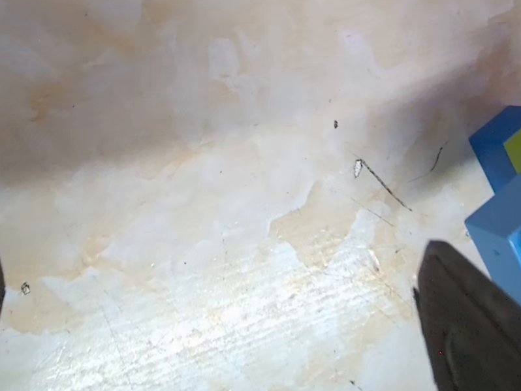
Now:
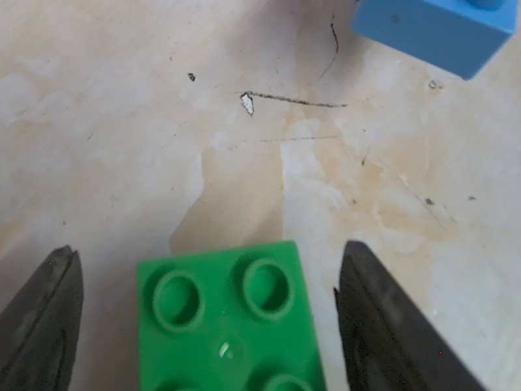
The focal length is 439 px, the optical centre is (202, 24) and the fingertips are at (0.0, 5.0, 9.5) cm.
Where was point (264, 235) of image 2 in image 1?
[320, 254]
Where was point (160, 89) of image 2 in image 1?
[313, 119]
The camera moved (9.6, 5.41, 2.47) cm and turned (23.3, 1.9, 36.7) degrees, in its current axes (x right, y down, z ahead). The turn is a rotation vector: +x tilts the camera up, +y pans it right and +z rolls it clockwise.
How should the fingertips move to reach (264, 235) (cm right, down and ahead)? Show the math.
Match in image 1: (320, 254)
Lens distortion: small
With the camera's turn undone = (320, 254) rotated by (-23.3, -1.9, -36.7) degrees = (552, 367)
Disparity in x = 552 − 264 = 288 px
Pixels from centre = 552 − 202 = 350 px
Depth = (focal length × move right − pixels from centre × move ahead) ÷ disparity = (439 × 9.6 − 350 × 2.47) ÷ 288 = (4214.4 − 864.5) ÷ 288 = 3349.9 ÷ 288 = 11.6 cm
Right of the camera ≈ 1.6 cm
Down from the camera ≈ 5.2 cm
Offset = (right, down, depth) − fingertips = (1.6, 5.2, 11.6) − (0.0, 5.0, 9.5) = (1.6, 0.2, 2.1) cm
Between the fingers? no
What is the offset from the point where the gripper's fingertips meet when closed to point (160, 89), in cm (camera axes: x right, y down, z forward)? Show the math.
Match in image 1: (313, 119)
Lens distortion: small
With the camera's turn undone = (313, 119) rotated by (-23.3, -1.9, -36.7) degrees = (413, 218)
Disparity in x = 413 − 160 = 253 px
Pixels from centre = 413 − 202 = 211 px
Depth = (focal length × move right − pixels from centre × move ahead) ÷ disparity = (439 × 9.6 − 211 × 2.47) ÷ 253 = (4214.4 − 521.17) ÷ 253 = 3693.23 ÷ 253 = 14.6 cm
Right of the camera ≈ -1.4 cm
Down from the camera ≈ 2.0 cm
Offset = (right, down, depth) − fingertips = (-1.4, 2.0, 14.6) − (0.0, 5.0, 9.5) = (-1.4, -3.0, 5.1) cm
Between the fingers? no
